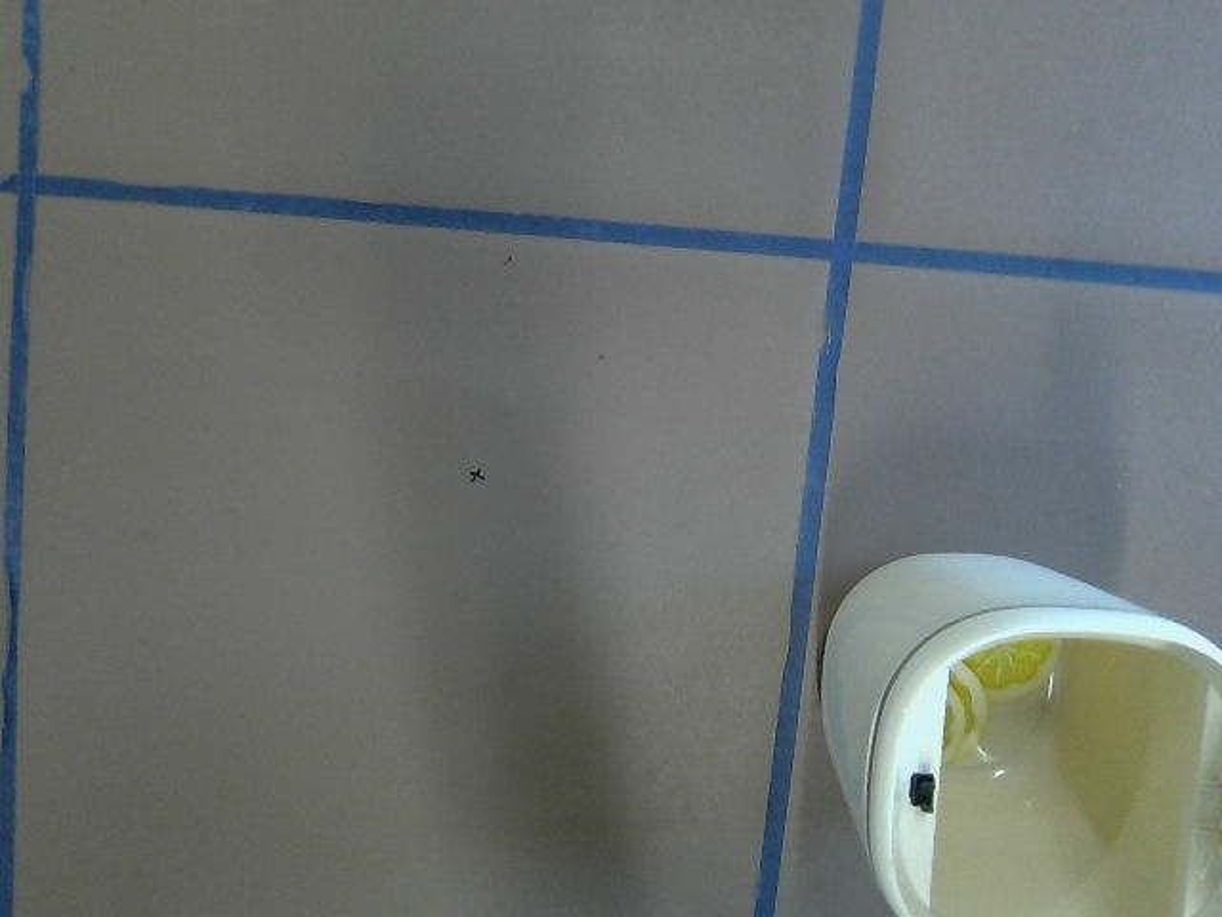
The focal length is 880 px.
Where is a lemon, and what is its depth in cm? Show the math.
Pixel: (1012, 669)
Endpoints: (975, 677), (1054, 661)
Size in pixels = √((1054 - 975)² + (677 - 661)²) = 81 px
Physical size ≈ 3.9 cm
Depth = focal length · physical size / size in pixels = 880 · 3.9 / 81 = 42.4 cm
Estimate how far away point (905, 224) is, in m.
0.42
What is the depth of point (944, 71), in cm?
41.0
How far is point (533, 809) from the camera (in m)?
0.45
